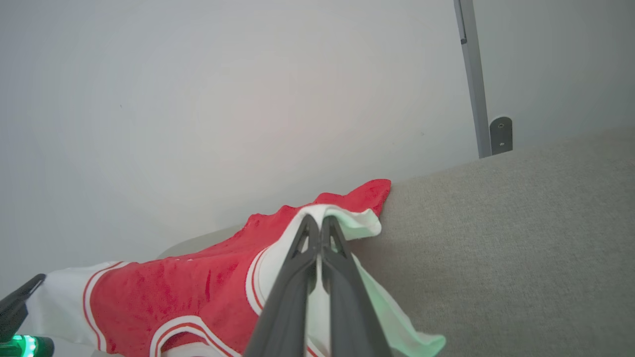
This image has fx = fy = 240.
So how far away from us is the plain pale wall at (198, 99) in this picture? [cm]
approximately 57.7 cm

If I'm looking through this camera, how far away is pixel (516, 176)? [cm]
approximately 31.0 cm

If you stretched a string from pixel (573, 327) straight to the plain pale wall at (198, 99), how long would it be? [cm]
approximately 71.4 cm

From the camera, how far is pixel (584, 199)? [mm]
approximately 248 mm

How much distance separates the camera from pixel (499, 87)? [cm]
approximately 46.6 cm

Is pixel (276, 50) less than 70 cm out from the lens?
yes

